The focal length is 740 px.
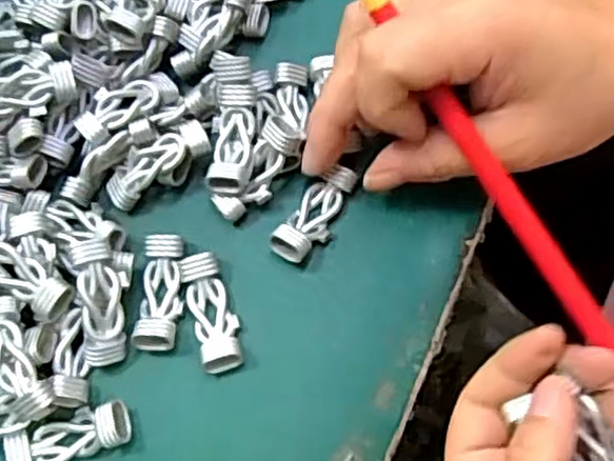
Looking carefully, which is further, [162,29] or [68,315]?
[162,29]

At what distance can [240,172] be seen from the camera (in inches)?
11.17

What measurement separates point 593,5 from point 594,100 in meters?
0.036

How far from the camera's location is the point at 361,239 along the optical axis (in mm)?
292

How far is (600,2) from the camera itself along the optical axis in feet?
0.853

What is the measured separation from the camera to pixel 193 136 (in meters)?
0.288

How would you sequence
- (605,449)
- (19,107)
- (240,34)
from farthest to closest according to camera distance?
(240,34) > (19,107) > (605,449)

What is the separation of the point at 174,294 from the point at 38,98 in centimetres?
9.3

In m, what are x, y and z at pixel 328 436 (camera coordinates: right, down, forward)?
(0.007, 0.074, 0.268)

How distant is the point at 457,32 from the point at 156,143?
0.125 meters

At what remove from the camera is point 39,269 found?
269 mm

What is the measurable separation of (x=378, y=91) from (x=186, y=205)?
0.326 feet

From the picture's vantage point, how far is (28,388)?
0.833 ft

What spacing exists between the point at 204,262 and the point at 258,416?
6.1 cm

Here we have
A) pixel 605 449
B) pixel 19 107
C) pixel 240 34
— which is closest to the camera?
pixel 605 449

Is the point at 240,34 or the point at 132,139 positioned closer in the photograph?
the point at 132,139

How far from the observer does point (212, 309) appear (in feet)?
0.927

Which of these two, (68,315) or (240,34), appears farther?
(240,34)

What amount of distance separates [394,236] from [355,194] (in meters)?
0.023

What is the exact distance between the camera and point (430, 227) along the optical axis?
29.3cm

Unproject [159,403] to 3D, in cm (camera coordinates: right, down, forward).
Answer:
(-5.4, 6.4, 27.3)

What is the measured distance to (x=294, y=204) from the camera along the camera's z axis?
0.296 metres

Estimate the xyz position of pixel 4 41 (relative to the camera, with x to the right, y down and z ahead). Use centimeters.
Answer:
(-12.8, -8.0, 30.7)
